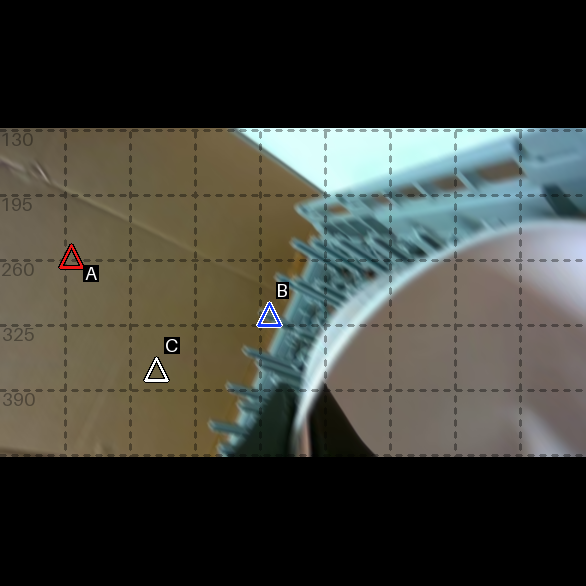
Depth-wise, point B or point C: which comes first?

point B

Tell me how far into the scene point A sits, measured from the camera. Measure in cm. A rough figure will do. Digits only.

43

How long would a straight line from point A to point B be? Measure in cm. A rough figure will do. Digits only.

30

